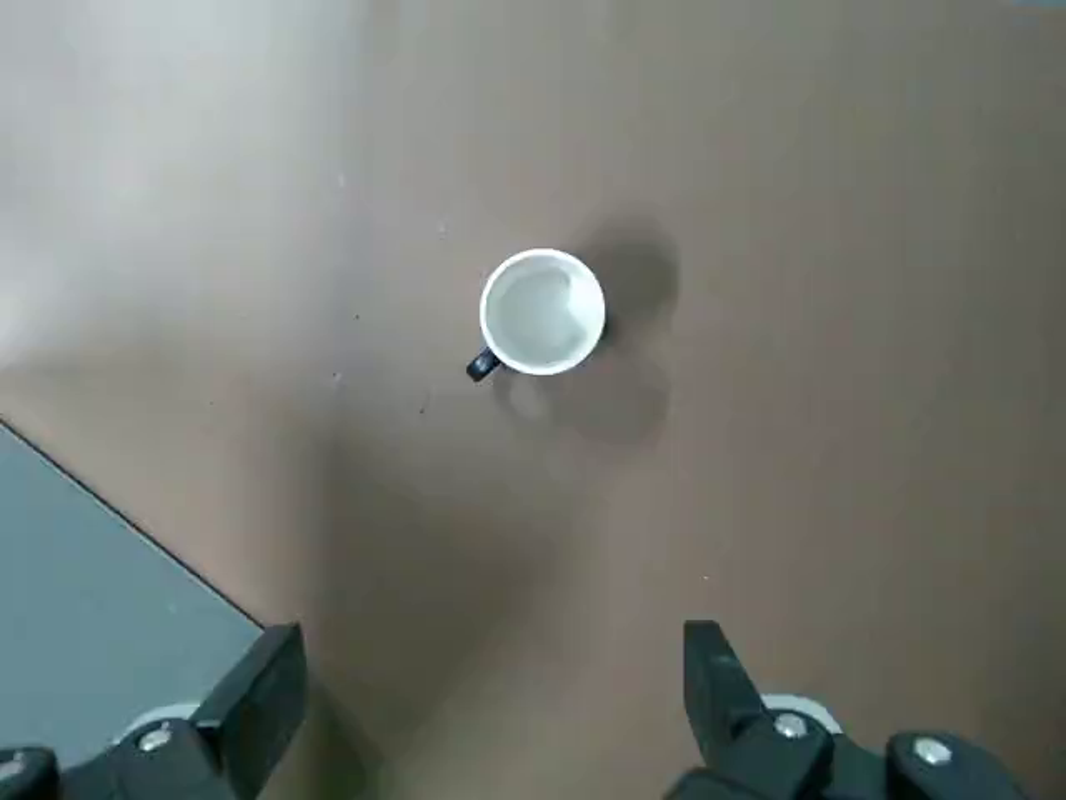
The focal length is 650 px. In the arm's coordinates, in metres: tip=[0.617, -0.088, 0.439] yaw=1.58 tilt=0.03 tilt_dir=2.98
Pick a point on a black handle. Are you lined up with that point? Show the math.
Black handle: pixel (487, 362)
Where the gripper would land: (525, 422)
Error right in the picture ≈ -0.028 m
Error up in the picture ≈ 0.056 m
Picture right, in the arm's axes = (cos(yaw), sin(yaw)) = (cos(1.58), sin(1.58)) = (-0.009, 1.000)
Picture up, in the arm's axes = (-sin(yaw), cos(yaw)) = (-1.000, -0.009)
Move = error right * picture right + error up * picture up = -0.028 * (-0.009, 1.000) + 0.056 * (-1.000, -0.009) = (-0.056, -0.029) m
New position = tip + move = (0.617, -0.088) + (-0.056, -0.029) = (0.561, -0.117) m
Distance to move = sqrt((-0.056)^2 + (-0.029)^2) = 0.063 m
Lined up (within 0.02 m)? 0.063 >= 0.02, so no
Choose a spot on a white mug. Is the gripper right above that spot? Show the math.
White mug: pixel (542, 299)
Where the gripper would land: (525, 422)
Error right in the picture ≈ 0.016 m
Error up in the picture ≈ 0.110 m
Picture right, in the arm's axes = (cos(yaw), sin(yaw)) = (cos(1.58), sin(1.58)) = (-0.009, 1.000)
Picture up, in the arm's axes = (-sin(yaw), cos(yaw)) = (-1.000, -0.009)
Move = error right * picture right + error up * picture up = 0.016 * (-0.009, 1.000) + 0.110 * (-1.000, -0.009) = (-0.110, 0.015) m
New position = tip + move = (0.617, -0.088) + (-0.110, 0.015) = (0.507, -0.073) m
Distance to move = sqrt((-0.110)^2 + 0.015^2) = 0.111 m
Lined up (within 0.02 m)? 0.111 >= 0.02, so no
